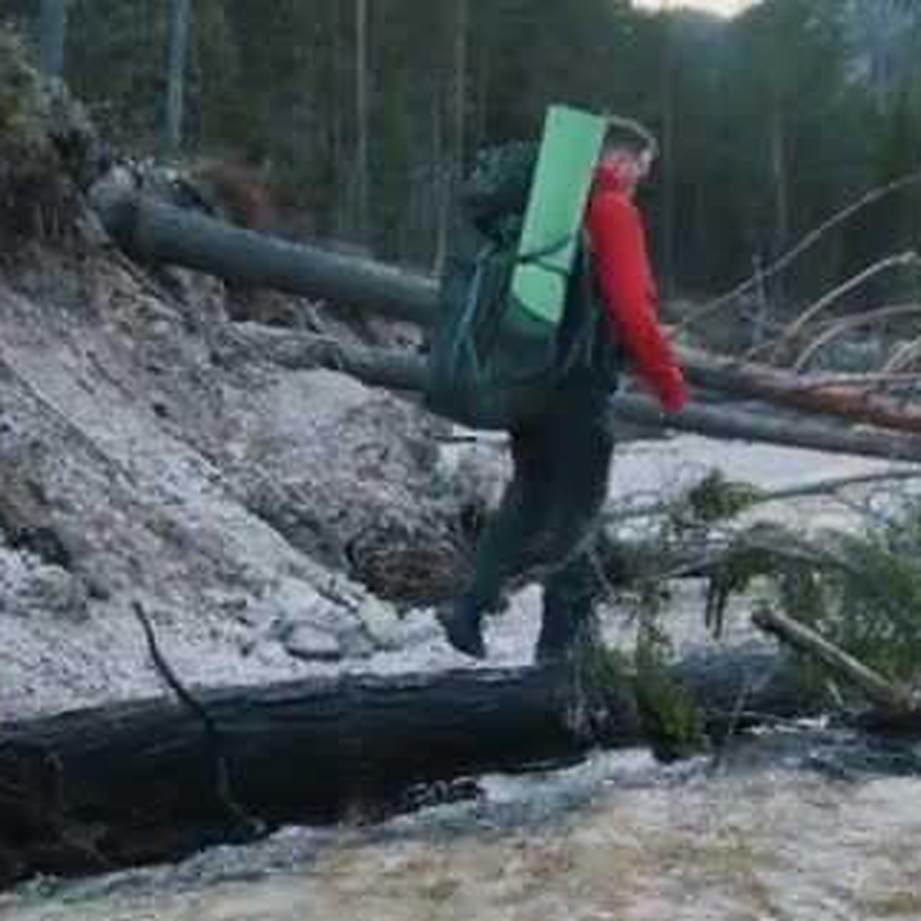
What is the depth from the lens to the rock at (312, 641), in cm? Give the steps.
Edge pixels: (279, 636), (345, 653)
True span across the view ≈ 27.6 cm
Apparent span = sqrt((345 - 279)^2 + (653 - 636)^2) = 68 px
Focal length ≈ 1780 px
Depth = focal length * true span / apparent span = 1780 * 27.6 / 68 = 722.5 cm
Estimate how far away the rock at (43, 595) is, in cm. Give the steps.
Edge pixels: (0, 593), (90, 601)
True span across the view ≈ 33.9 cm
Apparent span = sqrt((90 - 0)^2 + (601 - 593)^2) = 90 px
Depth = focal length * true span / apparent span = 1780 * 33.9 / 90 = 670.5 cm
